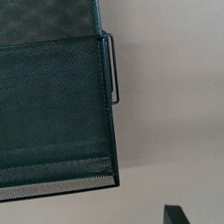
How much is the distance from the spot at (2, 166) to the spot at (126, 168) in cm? Around 21.7 centimeters.
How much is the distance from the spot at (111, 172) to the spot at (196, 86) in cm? Around 22.1 centimeters.
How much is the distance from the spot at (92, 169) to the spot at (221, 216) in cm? Around 31.0 centimeters.
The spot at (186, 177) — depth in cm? Around 63.0 centimeters.
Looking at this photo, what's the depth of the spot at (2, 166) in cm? Around 54.6 centimeters.
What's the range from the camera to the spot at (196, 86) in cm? Around 58.3 centimeters.
